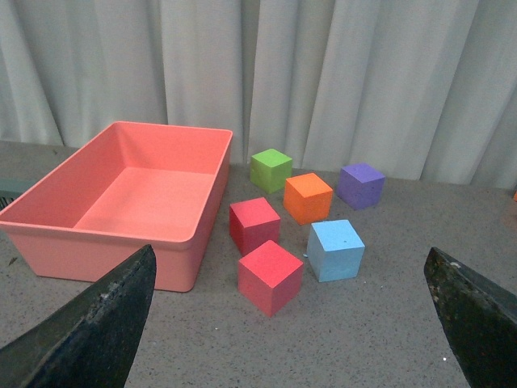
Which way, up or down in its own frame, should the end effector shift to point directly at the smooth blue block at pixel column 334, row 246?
Down.
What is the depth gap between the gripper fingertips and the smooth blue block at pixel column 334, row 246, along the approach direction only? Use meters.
~0.264m.
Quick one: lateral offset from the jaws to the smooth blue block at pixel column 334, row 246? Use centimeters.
Right 9.3cm.
